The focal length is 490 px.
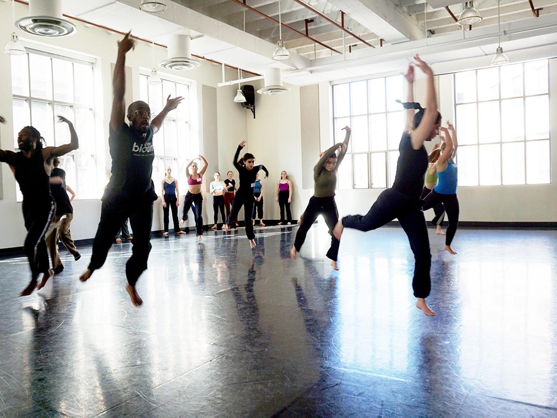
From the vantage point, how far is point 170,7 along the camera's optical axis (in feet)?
23.7

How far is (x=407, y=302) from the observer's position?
3.73 m

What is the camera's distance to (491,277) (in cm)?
465

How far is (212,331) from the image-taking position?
3041 mm

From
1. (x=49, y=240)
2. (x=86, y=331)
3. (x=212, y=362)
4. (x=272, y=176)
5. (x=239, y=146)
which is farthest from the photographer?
(x=272, y=176)

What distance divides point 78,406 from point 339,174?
36.7ft

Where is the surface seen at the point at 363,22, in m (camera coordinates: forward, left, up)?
(8.36, -1.42, 3.12)

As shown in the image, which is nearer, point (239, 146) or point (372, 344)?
point (372, 344)

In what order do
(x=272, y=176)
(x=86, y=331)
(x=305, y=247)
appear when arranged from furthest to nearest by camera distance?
(x=272, y=176) > (x=305, y=247) > (x=86, y=331)

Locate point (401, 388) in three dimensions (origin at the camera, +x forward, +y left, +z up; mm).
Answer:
(2140, -526, -766)

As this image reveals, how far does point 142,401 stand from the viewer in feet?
6.60

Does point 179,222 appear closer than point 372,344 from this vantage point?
No

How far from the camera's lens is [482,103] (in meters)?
10.9

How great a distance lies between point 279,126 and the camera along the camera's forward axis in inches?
517

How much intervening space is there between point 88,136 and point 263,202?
5254 millimetres

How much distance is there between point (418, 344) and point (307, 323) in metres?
0.74

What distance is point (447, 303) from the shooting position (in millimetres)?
3659

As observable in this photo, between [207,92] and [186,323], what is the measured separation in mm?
9690

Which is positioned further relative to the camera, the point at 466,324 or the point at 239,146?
the point at 239,146

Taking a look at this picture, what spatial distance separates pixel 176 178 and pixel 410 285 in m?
8.14

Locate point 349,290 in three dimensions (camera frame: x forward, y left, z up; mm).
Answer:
(4174, -595, -684)

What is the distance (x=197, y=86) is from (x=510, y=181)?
24.2ft

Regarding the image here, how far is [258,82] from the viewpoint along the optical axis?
13.5m
